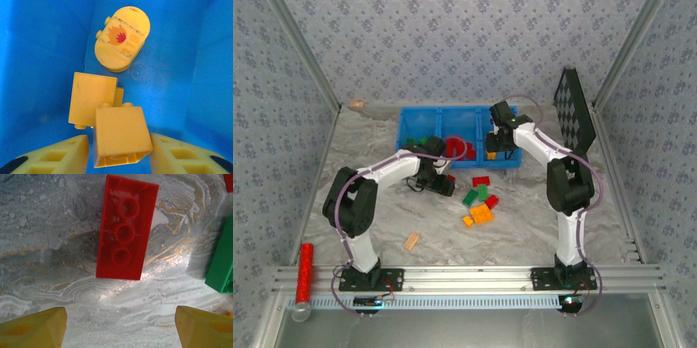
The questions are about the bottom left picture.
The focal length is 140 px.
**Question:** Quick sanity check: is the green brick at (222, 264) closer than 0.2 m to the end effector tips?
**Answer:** yes

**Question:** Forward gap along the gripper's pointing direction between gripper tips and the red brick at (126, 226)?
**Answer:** around 2.5 cm

